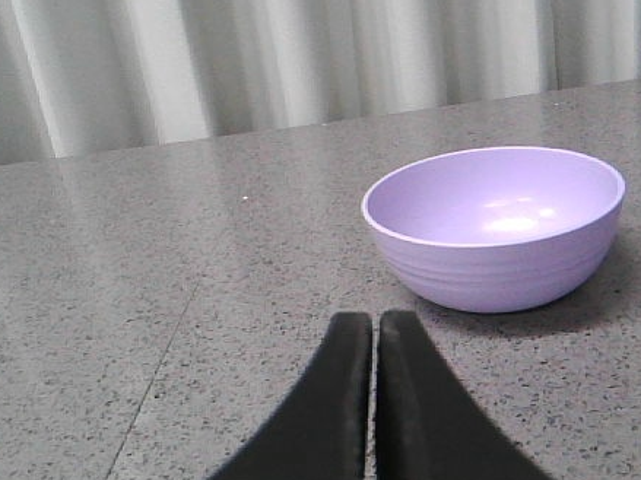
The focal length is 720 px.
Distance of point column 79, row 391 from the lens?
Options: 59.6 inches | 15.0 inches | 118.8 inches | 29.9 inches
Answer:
15.0 inches
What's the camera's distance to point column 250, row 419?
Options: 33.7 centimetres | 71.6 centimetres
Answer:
33.7 centimetres
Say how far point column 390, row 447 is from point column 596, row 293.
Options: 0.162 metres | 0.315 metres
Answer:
0.315 metres
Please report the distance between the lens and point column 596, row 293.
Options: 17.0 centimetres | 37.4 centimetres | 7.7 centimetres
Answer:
37.4 centimetres
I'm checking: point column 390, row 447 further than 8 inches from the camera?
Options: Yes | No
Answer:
No
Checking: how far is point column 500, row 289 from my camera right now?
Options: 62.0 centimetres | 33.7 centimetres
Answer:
33.7 centimetres
